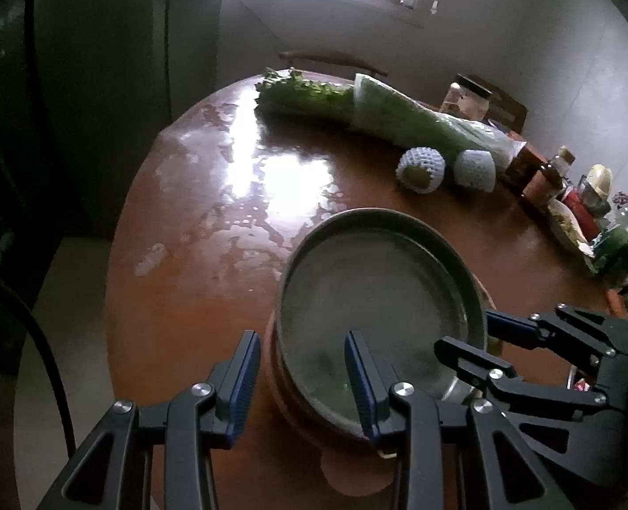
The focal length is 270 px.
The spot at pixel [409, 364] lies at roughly 147 mm from the camera.
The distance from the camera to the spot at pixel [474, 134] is 335 mm.
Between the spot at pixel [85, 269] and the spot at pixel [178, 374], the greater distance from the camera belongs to the spot at pixel [85, 269].
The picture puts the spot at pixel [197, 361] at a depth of 146 mm.
